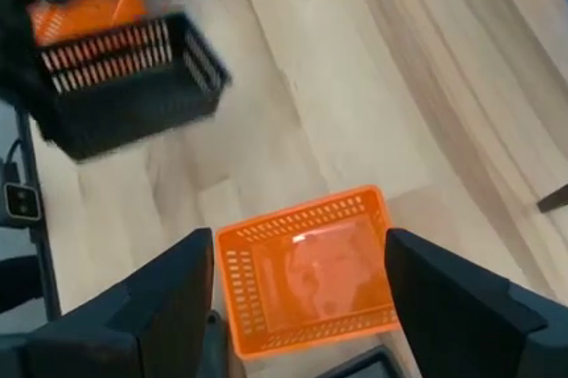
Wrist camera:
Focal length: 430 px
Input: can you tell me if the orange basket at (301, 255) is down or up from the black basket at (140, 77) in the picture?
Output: Down.
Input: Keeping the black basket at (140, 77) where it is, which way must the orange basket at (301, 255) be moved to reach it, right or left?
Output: Left.
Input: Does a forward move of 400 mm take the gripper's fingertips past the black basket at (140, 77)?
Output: Yes.
